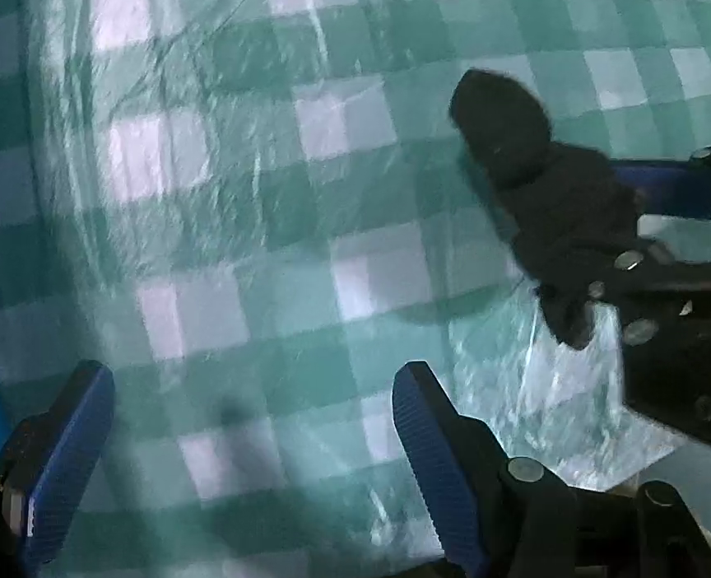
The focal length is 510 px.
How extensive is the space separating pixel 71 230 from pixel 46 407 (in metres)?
0.070

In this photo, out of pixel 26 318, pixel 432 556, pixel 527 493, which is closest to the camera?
pixel 527 493

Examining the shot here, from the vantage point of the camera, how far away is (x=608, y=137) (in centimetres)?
20.7

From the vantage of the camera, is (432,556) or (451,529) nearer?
(451,529)

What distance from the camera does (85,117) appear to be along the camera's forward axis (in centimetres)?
15.8

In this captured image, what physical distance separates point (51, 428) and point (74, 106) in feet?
0.430

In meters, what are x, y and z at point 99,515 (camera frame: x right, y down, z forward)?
(-0.097, 0.095, 0.171)

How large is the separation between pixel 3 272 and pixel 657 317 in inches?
8.10

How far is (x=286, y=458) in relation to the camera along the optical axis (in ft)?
0.606

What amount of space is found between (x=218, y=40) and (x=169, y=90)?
27 millimetres

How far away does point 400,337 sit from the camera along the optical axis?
19.0 cm

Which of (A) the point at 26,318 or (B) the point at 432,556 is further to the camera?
(B) the point at 432,556

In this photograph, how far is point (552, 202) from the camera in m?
0.146

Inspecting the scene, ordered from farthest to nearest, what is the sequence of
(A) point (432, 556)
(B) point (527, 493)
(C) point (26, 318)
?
(A) point (432, 556) → (C) point (26, 318) → (B) point (527, 493)

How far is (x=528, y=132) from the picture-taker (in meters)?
0.140

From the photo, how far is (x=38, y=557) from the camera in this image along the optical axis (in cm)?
6.1

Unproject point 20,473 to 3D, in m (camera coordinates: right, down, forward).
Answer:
(-0.053, 0.033, 0.067)

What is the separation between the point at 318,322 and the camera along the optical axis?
7.21 inches

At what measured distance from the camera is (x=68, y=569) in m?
0.169

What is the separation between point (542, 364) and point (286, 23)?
6.79 inches

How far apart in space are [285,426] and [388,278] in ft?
0.218

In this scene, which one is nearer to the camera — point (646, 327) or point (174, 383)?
point (646, 327)

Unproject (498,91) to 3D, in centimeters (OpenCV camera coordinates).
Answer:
(4.6, -5.8, 14.2)
